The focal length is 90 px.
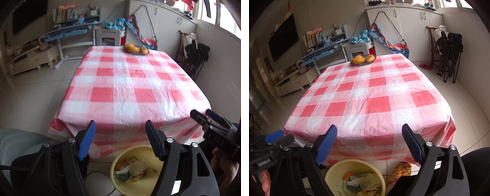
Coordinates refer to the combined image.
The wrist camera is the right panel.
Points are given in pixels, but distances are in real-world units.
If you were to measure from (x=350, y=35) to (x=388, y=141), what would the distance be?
5.086 feet

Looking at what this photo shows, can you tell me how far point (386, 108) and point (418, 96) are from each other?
0.086 metres

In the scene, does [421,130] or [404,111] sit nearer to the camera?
[421,130]

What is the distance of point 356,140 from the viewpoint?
16.8 centimetres

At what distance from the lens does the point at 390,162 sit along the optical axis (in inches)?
17.47

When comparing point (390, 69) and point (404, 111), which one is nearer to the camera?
point (404, 111)

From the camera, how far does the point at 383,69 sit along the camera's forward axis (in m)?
0.363

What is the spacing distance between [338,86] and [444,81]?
1.195 meters

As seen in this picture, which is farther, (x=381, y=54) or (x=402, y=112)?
(x=381, y=54)

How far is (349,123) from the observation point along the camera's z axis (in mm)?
188

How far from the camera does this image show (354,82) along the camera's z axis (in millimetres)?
322

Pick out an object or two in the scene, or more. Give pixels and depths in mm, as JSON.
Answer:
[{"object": "orange peel", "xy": [348, 174], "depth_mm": 328}, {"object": "bin", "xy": [330, 170], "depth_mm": 244}, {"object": "fruit basket", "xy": [362, 59], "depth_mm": 443}, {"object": "knitted slipper", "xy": [399, 168], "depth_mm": 357}]

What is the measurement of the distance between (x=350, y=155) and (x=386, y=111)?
21.1 centimetres

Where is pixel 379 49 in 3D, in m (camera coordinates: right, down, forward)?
(0.135, -0.717, 1.131)

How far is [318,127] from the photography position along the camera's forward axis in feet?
0.632

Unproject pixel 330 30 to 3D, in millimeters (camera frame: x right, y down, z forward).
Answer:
(-638, -1156, 1081)

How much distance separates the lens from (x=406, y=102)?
7.88 inches

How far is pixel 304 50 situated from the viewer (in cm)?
127.8
